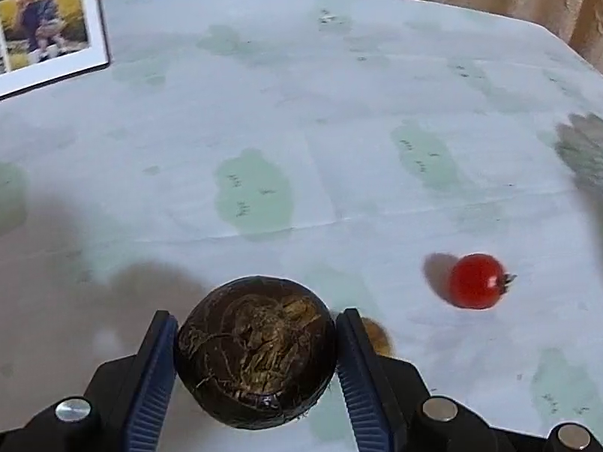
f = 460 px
If you walked around to the far side and faced the camera, would the dark brown round fruit located at column 254, row 350 be on your left or right relative to the red cherry tomato located at column 479, row 279?

Right

If you removed whichever of the dark brown round fruit located at column 254, row 350 or the red cherry tomato located at column 479, row 279 is further right in the image, which would remain?

The dark brown round fruit

